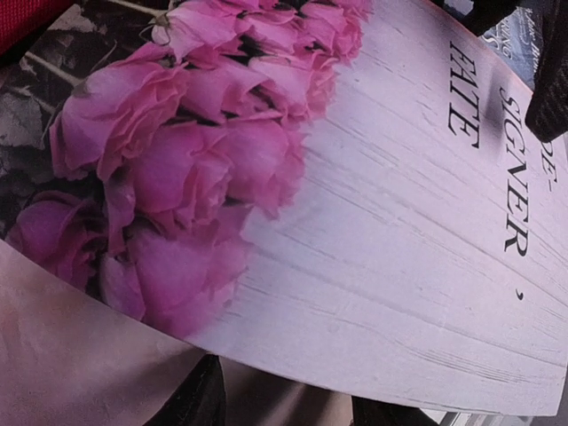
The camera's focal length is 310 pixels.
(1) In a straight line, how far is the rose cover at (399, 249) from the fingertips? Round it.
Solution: About 0.06 m
